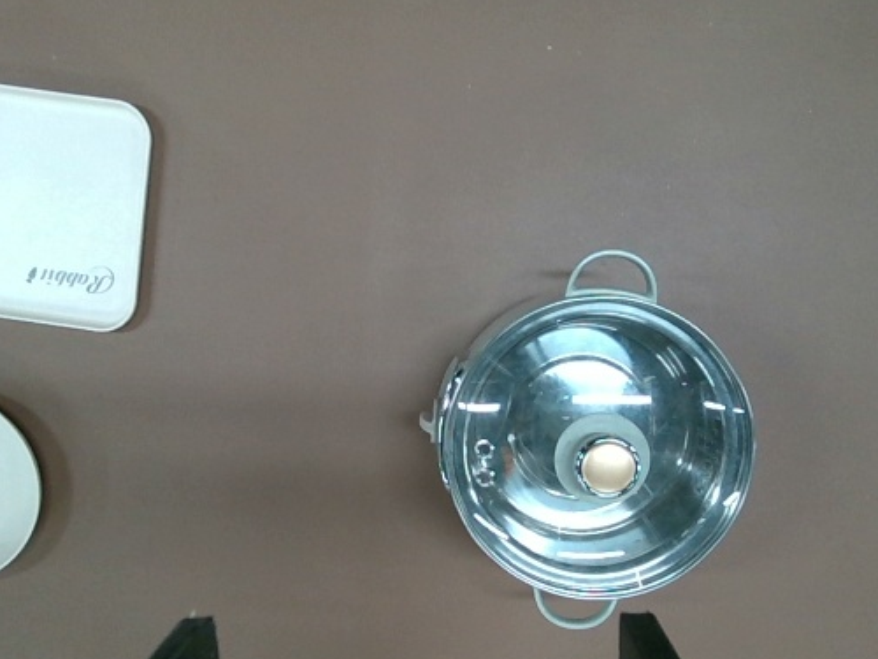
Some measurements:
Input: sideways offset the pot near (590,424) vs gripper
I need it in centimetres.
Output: About 10.7 centimetres to the right.
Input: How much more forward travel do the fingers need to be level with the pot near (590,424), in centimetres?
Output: Around 33.8 centimetres to go.
